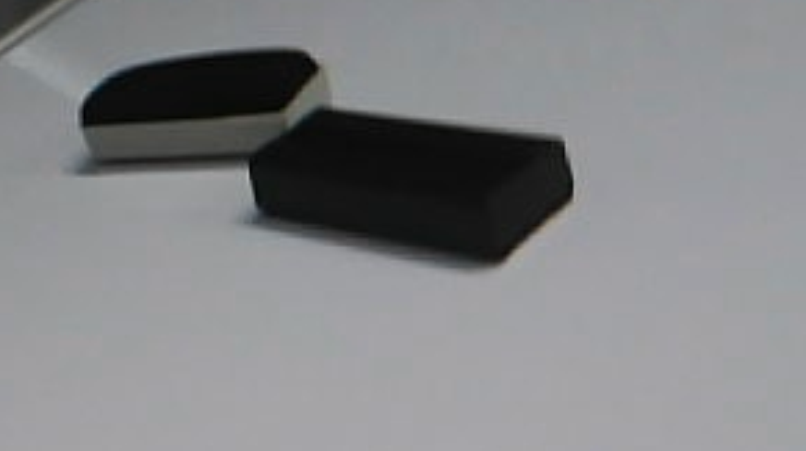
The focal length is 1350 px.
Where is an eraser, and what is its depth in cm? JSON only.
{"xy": [200, 106], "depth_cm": 62.5}
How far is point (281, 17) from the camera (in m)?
0.762
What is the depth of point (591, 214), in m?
0.507
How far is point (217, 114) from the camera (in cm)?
61.7
